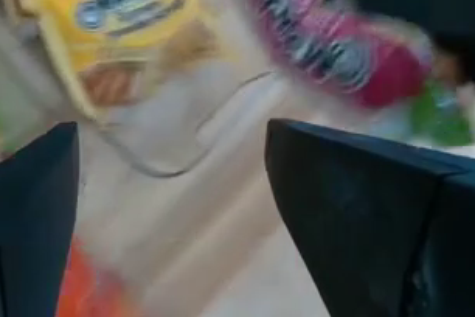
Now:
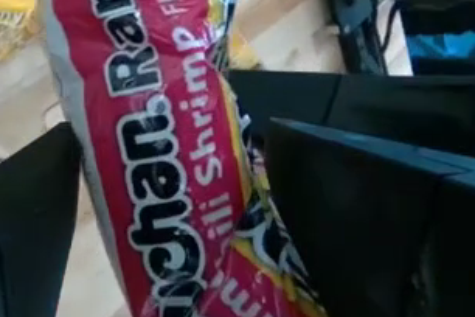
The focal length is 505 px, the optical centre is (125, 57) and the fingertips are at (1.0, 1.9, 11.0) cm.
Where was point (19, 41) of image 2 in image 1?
[161, 72]
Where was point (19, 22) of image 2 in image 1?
[156, 55]
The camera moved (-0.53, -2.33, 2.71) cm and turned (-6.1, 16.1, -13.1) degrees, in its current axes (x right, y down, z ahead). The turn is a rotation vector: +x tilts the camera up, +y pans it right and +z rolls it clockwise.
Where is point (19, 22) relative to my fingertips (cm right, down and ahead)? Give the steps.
In image 1: (156, 55)
Lens distortion: small
Corrected for the turn = (156, 55) rotated by (6.1, -16.1, 13.1) degrees = (19, -9)
Disparity in y = -9 - 22 = -31 px
Pixels from centre = -9 - 57 = -66 px
Depth = (focal length × move down - pixels from centre × move ahead) / disparity = (505 × (-2.33) - (-66) × 2.71) / (-31) = (-1176.65 - (-178.86)) / (-31) = -997.79 / (-31) = 32.2 cm
Right of the camera = (x - centre x) × depth / focal length = (19 - 125) × 32.2 / 505 = -6.8 cm
Down from the camera = (y - centre y) × depth / focal length = (22 - 57) × 32.2 / 505 = -2.2 cm
From the fingertips = (right, down, depth) - fingertips = (-6.8, -2.2, 32.2) - (1.0, 1.9, 11.0) = (-7.8, -4.1, 21.2) cm
If I closed now, would that point be between the fingertips? no
